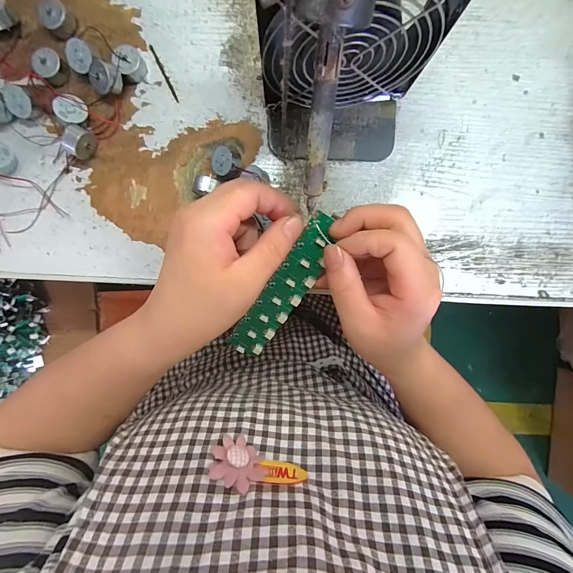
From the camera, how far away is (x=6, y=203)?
26.9 centimetres

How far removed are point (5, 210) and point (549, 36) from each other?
50.1 cm

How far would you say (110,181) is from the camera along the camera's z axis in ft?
0.884

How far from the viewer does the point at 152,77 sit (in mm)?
266

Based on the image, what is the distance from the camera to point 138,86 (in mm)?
266

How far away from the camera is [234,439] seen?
0.693ft

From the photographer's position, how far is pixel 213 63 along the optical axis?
26.6 cm

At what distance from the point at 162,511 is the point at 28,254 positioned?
24.2 cm

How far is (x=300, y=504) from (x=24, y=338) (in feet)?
1.512

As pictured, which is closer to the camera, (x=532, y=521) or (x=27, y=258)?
(x=532, y=521)

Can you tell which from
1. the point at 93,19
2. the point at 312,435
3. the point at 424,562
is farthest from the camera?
the point at 93,19

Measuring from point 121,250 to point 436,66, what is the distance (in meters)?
0.324

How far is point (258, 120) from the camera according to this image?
27.0 centimetres

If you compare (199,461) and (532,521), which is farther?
(532,521)

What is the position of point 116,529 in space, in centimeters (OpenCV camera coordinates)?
(-9.2, 13.2, 16.6)

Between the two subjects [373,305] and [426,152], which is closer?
[373,305]

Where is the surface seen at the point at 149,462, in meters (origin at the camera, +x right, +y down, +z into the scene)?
(-0.089, 0.114, 0.198)

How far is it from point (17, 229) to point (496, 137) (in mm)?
431

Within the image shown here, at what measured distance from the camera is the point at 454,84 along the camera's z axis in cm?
27.1

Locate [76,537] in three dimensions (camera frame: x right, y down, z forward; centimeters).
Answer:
(-11.1, 13.3, 16.2)

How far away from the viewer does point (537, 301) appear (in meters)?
0.280

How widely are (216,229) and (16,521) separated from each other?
0.688 ft

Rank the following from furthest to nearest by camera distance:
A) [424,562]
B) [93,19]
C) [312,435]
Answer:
[93,19] > [312,435] > [424,562]
